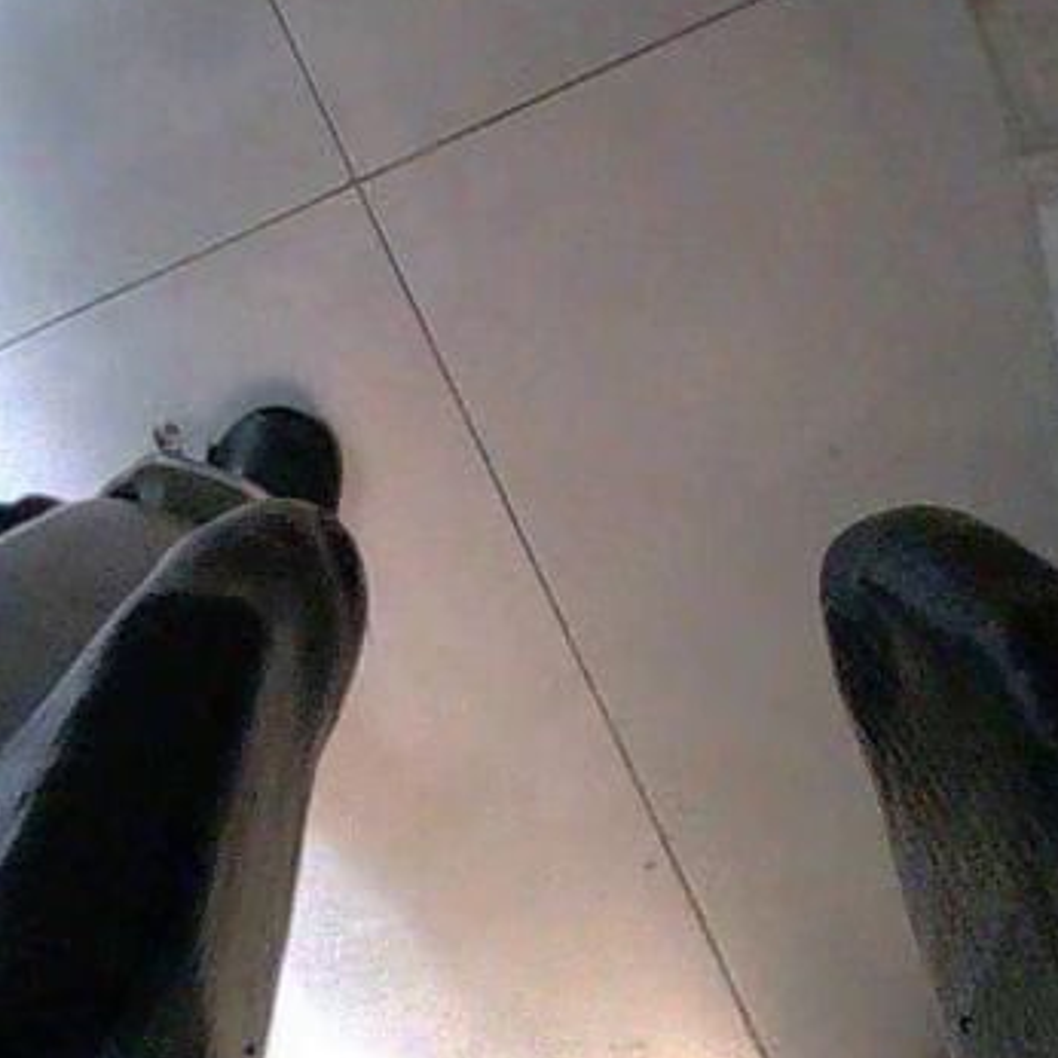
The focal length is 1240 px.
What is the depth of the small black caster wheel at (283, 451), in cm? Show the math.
True size ≈ 5.9 cm
Endpoints: (235, 427), (341, 480)
Size in pixels = √((341 − 235)² + (480 − 427)²) = 119 px
Depth = focal length × true size / size in pixels = 1240 × 5.9 / 119 = 61.5 cm
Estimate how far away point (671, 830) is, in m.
0.675
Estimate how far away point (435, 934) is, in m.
0.669
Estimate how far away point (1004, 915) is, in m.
0.075
